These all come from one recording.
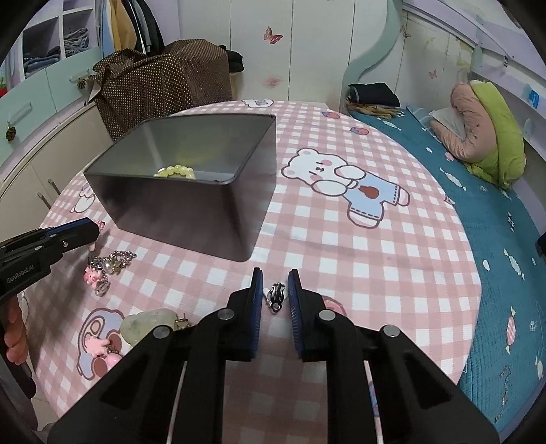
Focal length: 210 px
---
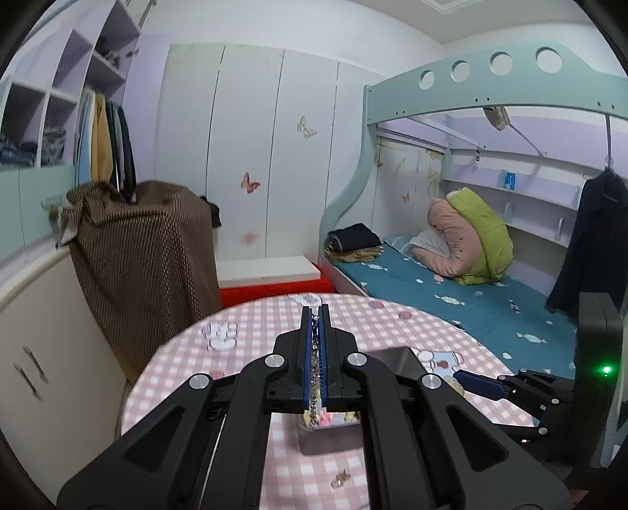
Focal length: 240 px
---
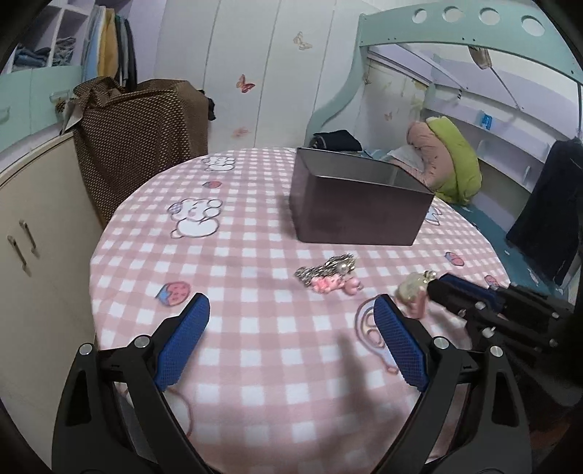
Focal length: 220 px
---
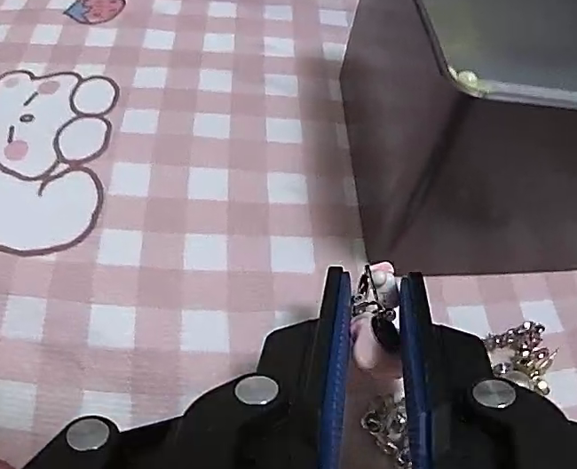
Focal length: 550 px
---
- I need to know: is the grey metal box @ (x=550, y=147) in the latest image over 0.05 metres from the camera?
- Yes
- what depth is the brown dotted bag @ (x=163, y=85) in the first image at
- That's 0.570 metres.
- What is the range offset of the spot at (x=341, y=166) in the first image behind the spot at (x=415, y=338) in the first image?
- Close to 0.122 metres.
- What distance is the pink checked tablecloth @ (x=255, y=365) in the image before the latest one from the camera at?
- Approximately 0.112 metres.
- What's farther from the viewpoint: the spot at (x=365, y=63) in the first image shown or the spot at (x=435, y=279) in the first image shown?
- The spot at (x=365, y=63) in the first image shown is farther.
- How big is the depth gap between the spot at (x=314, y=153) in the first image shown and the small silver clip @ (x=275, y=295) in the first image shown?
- By about 0.112 metres.
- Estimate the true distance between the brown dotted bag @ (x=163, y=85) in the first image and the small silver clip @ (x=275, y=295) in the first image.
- Best guess: 0.805 metres.
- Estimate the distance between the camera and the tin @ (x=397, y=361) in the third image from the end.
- About 0.273 metres from the camera.
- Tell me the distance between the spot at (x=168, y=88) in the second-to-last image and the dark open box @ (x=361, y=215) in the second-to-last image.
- Straight line: 1.044 metres.
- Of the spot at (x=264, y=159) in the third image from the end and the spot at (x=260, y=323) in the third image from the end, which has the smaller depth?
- Should be the spot at (x=260, y=323) in the third image from the end.
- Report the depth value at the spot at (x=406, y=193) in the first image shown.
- Close to 0.191 metres.
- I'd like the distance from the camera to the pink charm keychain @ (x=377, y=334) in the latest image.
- It's roughly 0.126 metres from the lens.
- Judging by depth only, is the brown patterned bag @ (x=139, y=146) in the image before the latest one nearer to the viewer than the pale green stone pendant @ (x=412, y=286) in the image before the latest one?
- No
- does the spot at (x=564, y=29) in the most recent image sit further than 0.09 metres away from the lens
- Yes
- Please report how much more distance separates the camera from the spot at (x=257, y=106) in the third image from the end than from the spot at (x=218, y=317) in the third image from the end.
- It's 0.853 metres farther away.
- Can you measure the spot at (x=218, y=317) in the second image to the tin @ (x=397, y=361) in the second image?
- ~0.317 metres
